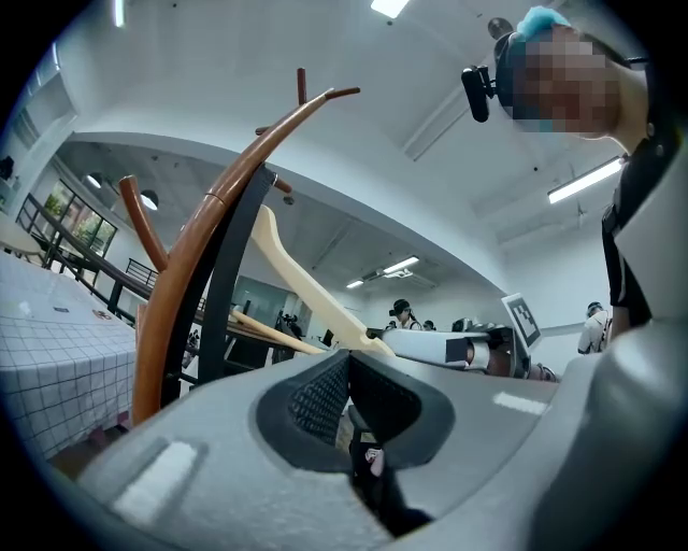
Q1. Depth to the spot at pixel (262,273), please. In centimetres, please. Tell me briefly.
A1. From the lens, the spot at pixel (262,273) is about 472.6 centimetres away.

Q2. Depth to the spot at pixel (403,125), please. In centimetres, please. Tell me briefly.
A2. From the lens, the spot at pixel (403,125) is about 154.6 centimetres away.

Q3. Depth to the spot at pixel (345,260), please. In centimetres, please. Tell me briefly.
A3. From the lens, the spot at pixel (345,260) is about 456.9 centimetres away.

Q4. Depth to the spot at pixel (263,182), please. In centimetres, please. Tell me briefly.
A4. From the lens, the spot at pixel (263,182) is about 18.6 centimetres away.

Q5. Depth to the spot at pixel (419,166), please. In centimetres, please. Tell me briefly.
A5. From the lens, the spot at pixel (419,166) is about 187.9 centimetres away.

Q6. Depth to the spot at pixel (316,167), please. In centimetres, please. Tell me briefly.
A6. From the lens, the spot at pixel (316,167) is about 122.4 centimetres away.

